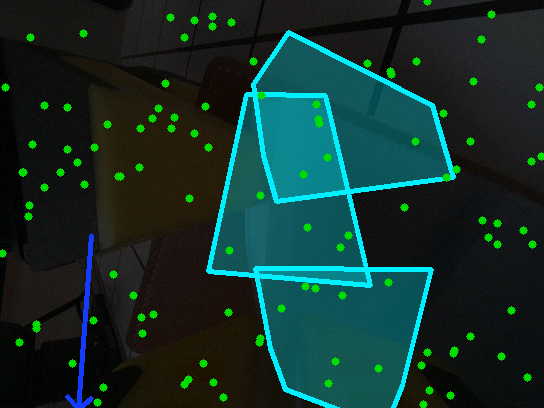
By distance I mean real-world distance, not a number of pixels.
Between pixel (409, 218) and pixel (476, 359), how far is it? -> About 4 cm
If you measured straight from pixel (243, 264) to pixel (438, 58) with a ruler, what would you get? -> About 9 cm
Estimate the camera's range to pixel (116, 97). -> About 7 cm
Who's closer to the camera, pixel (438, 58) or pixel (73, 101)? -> Pixel (73, 101)
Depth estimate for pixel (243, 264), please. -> About 10 cm
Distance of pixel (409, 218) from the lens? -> About 9 cm
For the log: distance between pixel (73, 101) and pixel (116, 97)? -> About 1 cm
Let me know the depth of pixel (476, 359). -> About 8 cm
